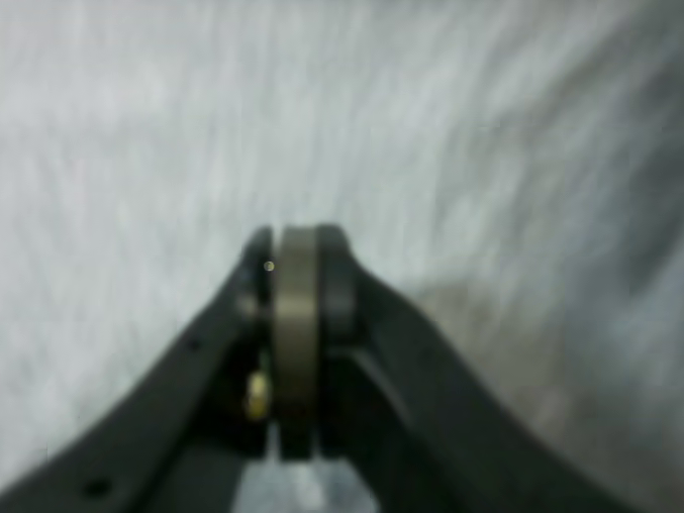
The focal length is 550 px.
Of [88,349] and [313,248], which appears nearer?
[313,248]

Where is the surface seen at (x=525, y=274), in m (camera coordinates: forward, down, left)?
(0.134, 0.004, -0.043)

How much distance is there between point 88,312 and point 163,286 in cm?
2.9

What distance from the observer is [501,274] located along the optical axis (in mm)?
135

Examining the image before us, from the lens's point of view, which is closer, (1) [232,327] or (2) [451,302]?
(1) [232,327]

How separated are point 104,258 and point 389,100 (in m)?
0.10

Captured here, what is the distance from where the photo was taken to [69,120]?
0.17 m

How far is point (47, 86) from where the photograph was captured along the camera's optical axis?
17.5 cm

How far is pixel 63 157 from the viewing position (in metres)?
0.17

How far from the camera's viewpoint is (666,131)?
0.13 meters

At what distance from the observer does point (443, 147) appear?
141 millimetres

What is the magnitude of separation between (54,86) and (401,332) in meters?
0.15

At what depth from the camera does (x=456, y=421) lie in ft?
0.22

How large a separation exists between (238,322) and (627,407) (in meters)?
0.09

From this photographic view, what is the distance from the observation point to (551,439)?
13.1cm

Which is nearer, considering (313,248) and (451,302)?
(313,248)

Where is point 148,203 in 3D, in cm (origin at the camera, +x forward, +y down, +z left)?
(16.4, -1.6, 5.8)

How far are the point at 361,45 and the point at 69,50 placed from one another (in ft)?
0.31

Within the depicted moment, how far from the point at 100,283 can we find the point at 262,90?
0.252 ft

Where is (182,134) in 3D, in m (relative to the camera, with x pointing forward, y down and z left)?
(0.161, -0.035, 0.047)

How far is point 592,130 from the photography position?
0.13 meters
